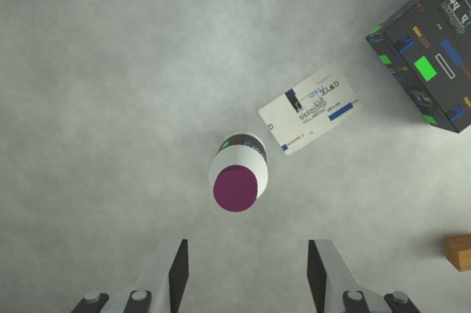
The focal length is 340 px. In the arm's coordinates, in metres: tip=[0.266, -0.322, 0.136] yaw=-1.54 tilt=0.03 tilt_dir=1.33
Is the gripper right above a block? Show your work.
Block: pixel (467, 252)
Spot straight below the gripper: (251, 199)
Gap right in the picture ≈ 0.209 m
Gap up in the picture ≈ -0.083 m
Picture right, in the arm's axes = (cos(yaw), sin(yaw)) = (cos(-1.54), sin(-1.54)) = (0.031, -1.000)
Picture up, in the arm's axes = (-sin(yaw), cos(yaw)) = (1.000, 0.031)
Move = gap right × picture right + gap up × picture up = 0.209 × (0.031, -1.000) + (-0.083) × (1.000, 0.031) = (-0.077, -0.212) m
New position = tip + move = (0.266, -0.322) + (-0.077, -0.212) = (0.189, -0.534) m
Length of the move = √((-0.077)² + (-0.212)²) = 0.226 m
Lined up (within 0.02 m)? 0.226 ≥ 0.02, so no
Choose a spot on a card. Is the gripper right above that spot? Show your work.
Card: pixel (311, 108)
Spot straight below the gripper: (251, 199)
Gap right in the picture ≈ 0.055 m
Gap up in the picture ≈ 0.051 m
Picture right, in the arm's axes = (cos(yaw), sin(yaw)) = (cos(-1.54), sin(-1.54)) = (0.031, -1.000)
Picture up, in the arm's axes = (-sin(yaw), cos(yaw)) = (1.000, 0.031)
Move = gap right × picture right + gap up × picture up = 0.055 × (0.031, -1.000) + 0.051 × (1.000, 0.031) = (0.053, -0.053) m
New position = tip + move = (0.266, -0.322) + (0.053, -0.053) = (0.319, -0.375) m
Length of the move = √(0.053² + (-0.053)²) = 0.075 m
Lined up (within 0.02 m)? 0.075 ≥ 0.02, so no
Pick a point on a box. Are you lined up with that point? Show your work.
Box: pixel (450, 56)
Spot straight below the gripper: (251, 199)
Gap right in the picture ≈ 0.155 m
Gap up in the picture ≈ 0.098 m
Picture right, in the arm's axes = (cos(yaw), sin(yaw)) = (cos(-1.54), sin(-1.54)) = (0.031, -1.000)
Picture up, in the arm's axes = (-sin(yaw), cos(yaw)) = (1.000, 0.031)
Move = gap right × picture right + gap up × picture up = 0.155 × (0.031, -1.000) + 0.098 × (1.000, 0.031) = (0.103, -0.152) m
New position = tip + move = (0.266, -0.322) + (0.103, -0.152) = (0.369, -0.474) m
Length of the move = √(0.103² + (-0.152)²) = 0.184 m
Lined up (within 0.02 m)? 0.184 ≥ 0.02, so no
